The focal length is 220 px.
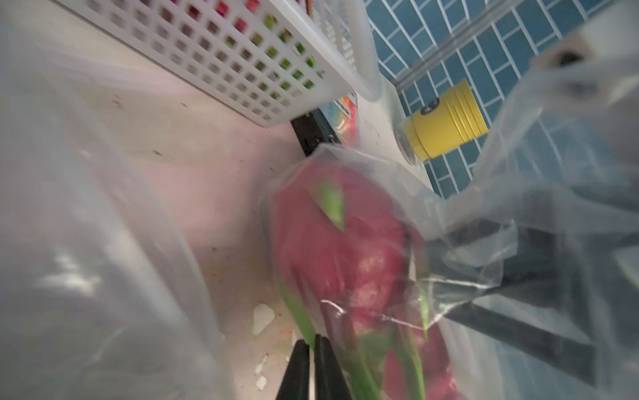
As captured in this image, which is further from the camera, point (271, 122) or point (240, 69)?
point (271, 122)

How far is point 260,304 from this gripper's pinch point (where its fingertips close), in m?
0.080

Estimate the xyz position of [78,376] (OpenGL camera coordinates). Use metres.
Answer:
(-0.101, -0.065, -0.096)

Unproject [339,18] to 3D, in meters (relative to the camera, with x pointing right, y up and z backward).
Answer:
(0.027, 0.187, -0.227)

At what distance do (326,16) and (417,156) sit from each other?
1.203 feet

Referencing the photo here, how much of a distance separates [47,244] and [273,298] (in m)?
0.125

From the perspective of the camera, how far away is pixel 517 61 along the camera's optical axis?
534 millimetres

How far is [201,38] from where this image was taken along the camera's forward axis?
13.7 centimetres

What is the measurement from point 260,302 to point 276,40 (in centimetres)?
16.1

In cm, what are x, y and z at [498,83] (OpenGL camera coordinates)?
(46.6, 30.6, -55.9)

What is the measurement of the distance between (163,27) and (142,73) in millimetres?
40

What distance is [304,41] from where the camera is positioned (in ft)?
0.389

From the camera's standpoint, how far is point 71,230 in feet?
0.353

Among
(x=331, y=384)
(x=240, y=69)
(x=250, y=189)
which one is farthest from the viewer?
(x=250, y=189)

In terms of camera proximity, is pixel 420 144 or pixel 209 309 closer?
pixel 209 309

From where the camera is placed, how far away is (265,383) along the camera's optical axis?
15.1cm

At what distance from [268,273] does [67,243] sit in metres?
0.113

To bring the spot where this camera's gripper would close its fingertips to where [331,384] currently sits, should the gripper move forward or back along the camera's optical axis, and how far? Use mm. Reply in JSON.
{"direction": "back", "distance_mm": 28}

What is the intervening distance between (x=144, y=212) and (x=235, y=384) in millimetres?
112

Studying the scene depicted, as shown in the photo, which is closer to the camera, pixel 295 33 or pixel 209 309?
pixel 295 33

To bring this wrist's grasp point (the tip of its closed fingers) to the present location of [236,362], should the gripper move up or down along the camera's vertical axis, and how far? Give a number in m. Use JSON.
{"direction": "down", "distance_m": 0.038}

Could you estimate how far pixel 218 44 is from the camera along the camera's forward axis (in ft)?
0.454

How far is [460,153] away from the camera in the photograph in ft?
2.025

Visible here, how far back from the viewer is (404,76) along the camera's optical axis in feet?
2.254

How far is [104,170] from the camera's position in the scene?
0.124 meters

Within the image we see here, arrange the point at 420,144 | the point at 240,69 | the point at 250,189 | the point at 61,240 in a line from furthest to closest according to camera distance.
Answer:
the point at 420,144 → the point at 250,189 → the point at 240,69 → the point at 61,240

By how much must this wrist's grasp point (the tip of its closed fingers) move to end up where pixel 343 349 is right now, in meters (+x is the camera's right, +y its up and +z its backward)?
(0.014, -0.006, -0.005)
